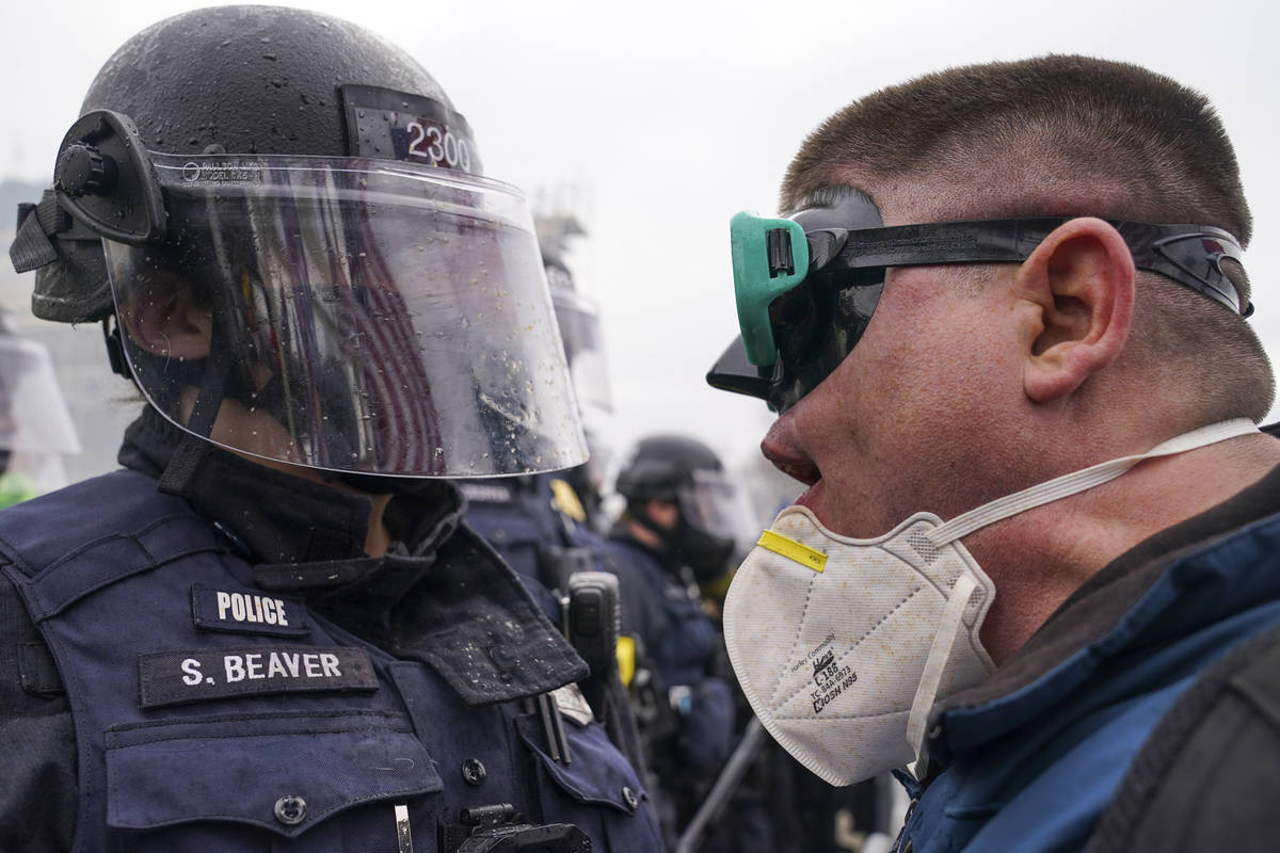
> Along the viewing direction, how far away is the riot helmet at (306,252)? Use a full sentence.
Relative to the camera, the riot helmet at (306,252) sits at a depth of 803 mm.
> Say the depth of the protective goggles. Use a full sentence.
The protective goggles lie at roughly 742 mm from the camera.
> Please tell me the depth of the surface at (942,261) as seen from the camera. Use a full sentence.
The distance from the camera to the surface at (942,261) comes out to 717 mm.
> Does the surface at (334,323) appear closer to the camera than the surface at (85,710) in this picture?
Nope.
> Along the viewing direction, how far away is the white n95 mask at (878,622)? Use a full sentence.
The white n95 mask at (878,622) is at a depth of 717 mm.
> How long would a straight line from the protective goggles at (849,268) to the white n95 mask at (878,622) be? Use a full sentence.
As the crow flies, the protective goggles at (849,268) to the white n95 mask at (878,622) is 171 mm.
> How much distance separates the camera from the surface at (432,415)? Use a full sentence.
The z-distance from the camera to the surface at (432,415) is 811 mm.
